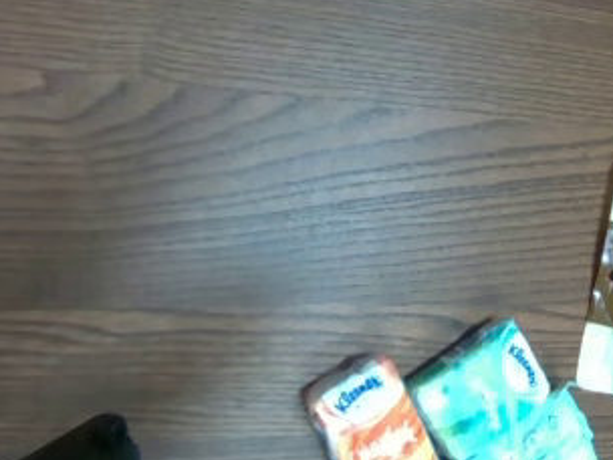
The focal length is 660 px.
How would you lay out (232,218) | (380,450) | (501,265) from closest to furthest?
(380,450), (232,218), (501,265)

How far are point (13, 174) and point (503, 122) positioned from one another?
28.1 cm

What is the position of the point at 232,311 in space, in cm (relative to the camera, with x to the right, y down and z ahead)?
(-3.9, 4.5, 37.6)

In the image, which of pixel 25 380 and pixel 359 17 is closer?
pixel 25 380

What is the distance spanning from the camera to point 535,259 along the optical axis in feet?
1.342

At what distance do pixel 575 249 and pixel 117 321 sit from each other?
0.925 feet

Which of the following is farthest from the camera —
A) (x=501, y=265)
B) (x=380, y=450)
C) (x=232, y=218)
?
(x=501, y=265)

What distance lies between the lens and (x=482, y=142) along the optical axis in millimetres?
407

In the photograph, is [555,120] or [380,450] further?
[555,120]

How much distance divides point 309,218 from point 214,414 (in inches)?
4.71

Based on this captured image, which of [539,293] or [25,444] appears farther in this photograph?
[539,293]

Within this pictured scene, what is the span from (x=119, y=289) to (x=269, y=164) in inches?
4.10

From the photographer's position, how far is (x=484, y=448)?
0.371 metres

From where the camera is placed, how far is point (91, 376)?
363 millimetres

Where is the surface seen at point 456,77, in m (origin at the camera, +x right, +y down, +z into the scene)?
(0.096, -0.097, 0.407)

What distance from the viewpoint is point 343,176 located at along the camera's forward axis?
0.391 metres

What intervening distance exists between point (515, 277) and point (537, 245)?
2.7 centimetres

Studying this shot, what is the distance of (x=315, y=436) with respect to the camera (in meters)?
0.380

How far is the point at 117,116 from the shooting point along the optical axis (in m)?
0.372

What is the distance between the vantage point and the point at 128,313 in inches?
14.45

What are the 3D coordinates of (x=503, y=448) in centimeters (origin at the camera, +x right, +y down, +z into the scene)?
(11.6, 13.0, 37.5)

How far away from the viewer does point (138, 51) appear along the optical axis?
375 mm

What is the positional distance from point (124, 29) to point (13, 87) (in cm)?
6.3
